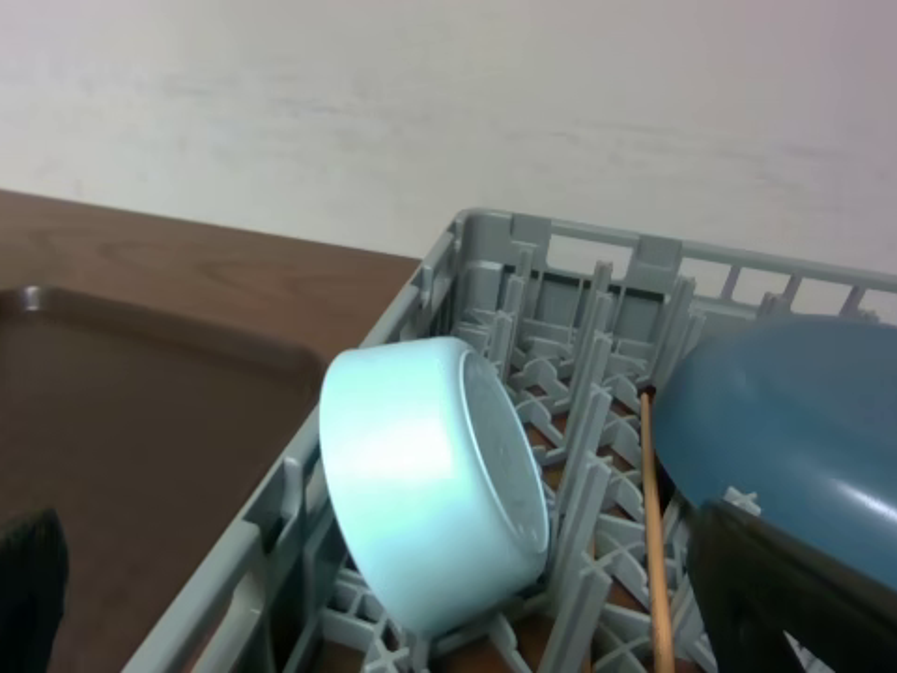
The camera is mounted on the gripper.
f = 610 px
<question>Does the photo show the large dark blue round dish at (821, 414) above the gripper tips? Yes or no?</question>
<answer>Yes</answer>
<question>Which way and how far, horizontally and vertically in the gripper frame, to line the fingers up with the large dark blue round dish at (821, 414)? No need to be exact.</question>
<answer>Right: 0.18 m, then down: 0.06 m</answer>
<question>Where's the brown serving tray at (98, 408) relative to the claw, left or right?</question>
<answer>Left</answer>
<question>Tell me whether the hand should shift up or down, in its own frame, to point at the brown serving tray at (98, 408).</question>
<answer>Down</answer>
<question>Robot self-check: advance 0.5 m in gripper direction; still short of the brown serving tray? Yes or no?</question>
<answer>No</answer>
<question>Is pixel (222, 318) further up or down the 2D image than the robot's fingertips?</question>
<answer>Up</answer>
